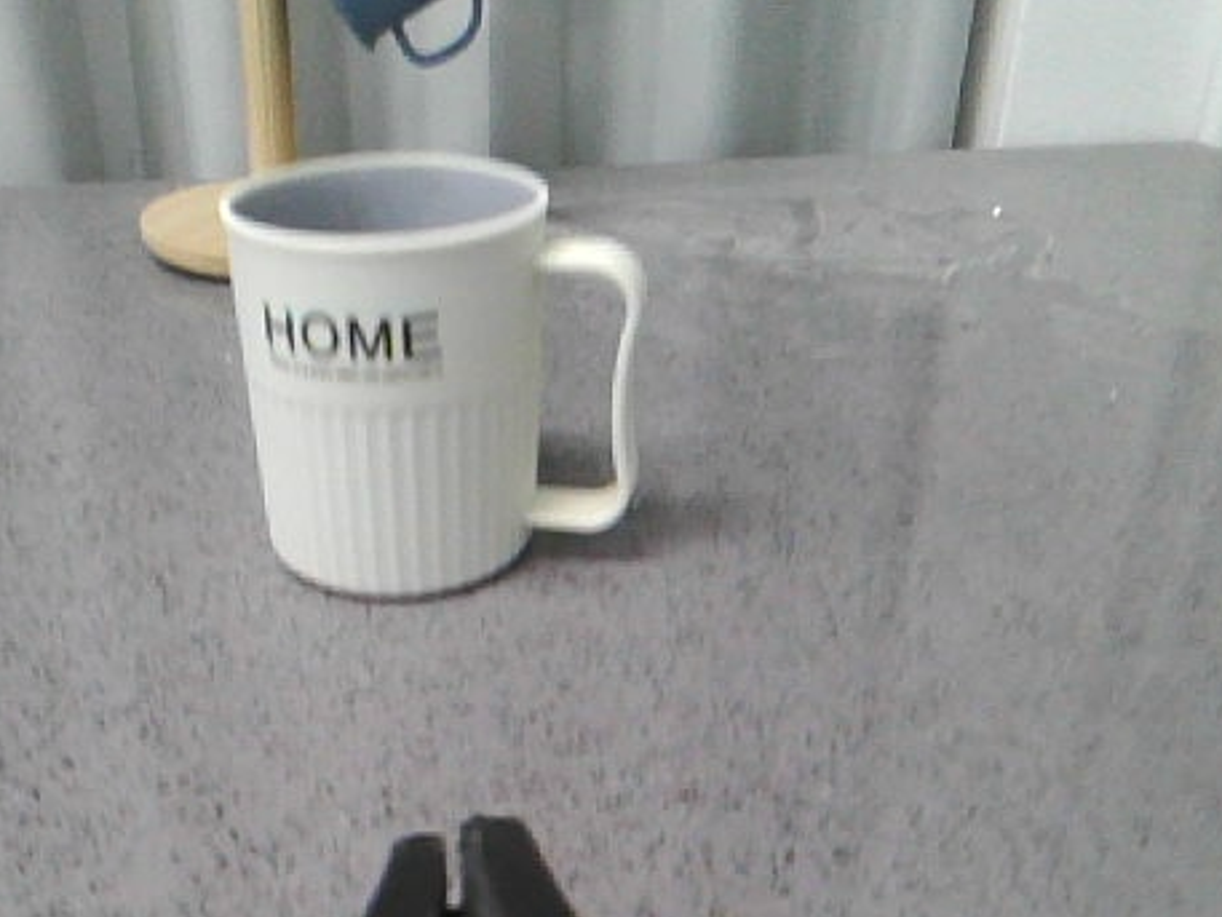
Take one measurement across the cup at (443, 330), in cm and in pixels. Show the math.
True size ≈ 12.1 cm
Opposite edges: (421, 154), (476, 578)
Size in pixels = sqrt((476 - 421)^2 + (578 - 154)^2) = 428 px
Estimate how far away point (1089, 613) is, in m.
0.34
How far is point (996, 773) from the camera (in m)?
0.29
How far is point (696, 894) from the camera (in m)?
0.26
